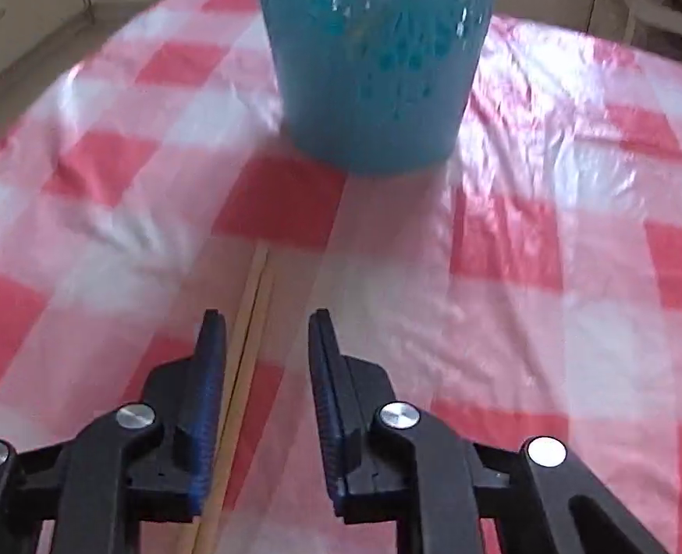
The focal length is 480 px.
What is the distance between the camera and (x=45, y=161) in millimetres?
241

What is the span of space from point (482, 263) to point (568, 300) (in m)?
0.043

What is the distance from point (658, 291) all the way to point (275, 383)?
0.598ft

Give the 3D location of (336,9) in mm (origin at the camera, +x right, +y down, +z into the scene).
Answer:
(1, -102, 164)

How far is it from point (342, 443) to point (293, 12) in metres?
0.166

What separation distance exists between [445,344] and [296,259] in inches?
2.90

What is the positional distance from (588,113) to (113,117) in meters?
0.313

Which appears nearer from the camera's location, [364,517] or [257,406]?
[364,517]

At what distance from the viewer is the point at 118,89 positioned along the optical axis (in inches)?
11.24

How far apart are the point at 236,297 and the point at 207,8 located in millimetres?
297

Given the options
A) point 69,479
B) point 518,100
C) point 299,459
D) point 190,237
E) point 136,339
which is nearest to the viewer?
point 69,479

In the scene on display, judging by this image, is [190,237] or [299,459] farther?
[190,237]

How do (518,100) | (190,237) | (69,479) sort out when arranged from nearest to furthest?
(69,479) → (190,237) → (518,100)

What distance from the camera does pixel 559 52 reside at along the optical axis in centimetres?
32.2

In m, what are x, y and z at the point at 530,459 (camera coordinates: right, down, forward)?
(0.033, 0.032, 0.074)

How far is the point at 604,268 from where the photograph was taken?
0.677 ft

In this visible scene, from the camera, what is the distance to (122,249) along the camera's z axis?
20.8 cm

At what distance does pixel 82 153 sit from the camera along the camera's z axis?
0.809 feet

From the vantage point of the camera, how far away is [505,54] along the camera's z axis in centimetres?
31.8

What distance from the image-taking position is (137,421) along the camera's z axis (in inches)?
3.06

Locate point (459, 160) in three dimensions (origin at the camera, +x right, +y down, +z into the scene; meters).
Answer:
(0.065, -0.061, 0.249)

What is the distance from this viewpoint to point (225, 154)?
24.9 centimetres
